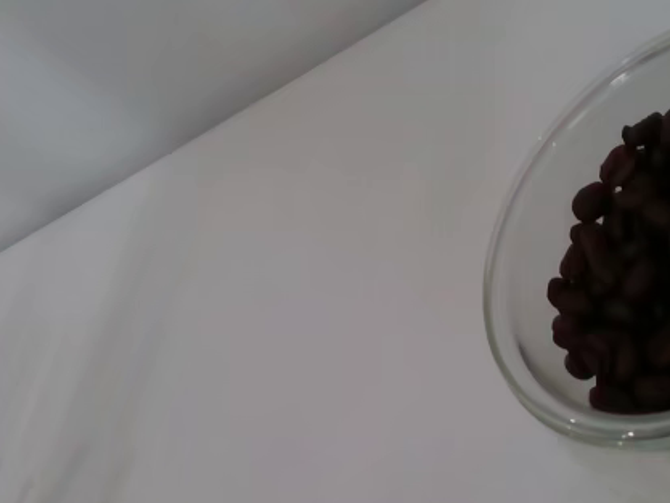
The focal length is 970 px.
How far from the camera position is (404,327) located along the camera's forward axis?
1.117 feet

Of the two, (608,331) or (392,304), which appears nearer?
(608,331)

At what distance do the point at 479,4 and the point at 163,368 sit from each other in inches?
8.77

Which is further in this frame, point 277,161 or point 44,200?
point 44,200

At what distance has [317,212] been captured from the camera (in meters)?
0.431

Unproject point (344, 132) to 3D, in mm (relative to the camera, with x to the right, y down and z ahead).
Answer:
(4, -55, 447)

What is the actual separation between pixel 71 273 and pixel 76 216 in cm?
6.3

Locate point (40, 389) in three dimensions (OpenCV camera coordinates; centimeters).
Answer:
(-16.7, 7.8, 57.9)

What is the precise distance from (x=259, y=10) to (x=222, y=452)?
0.773ft

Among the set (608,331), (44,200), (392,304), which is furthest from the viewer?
(44,200)

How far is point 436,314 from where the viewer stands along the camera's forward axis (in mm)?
330

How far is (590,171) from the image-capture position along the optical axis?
207 millimetres

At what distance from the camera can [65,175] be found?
0.672 metres

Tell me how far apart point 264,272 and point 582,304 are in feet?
0.876

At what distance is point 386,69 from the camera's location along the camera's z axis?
17.58 inches

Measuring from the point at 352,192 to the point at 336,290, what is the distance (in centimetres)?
5.0

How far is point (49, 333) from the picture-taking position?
61.4cm

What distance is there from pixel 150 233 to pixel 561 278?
0.403 metres

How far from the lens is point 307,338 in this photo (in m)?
0.385

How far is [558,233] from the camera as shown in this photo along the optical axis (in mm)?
203

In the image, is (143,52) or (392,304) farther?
(143,52)

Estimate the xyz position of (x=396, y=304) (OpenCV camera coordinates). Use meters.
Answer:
(0.022, 0.019, 0.350)

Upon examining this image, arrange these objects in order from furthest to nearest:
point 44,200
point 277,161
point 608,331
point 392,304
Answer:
point 44,200, point 277,161, point 392,304, point 608,331
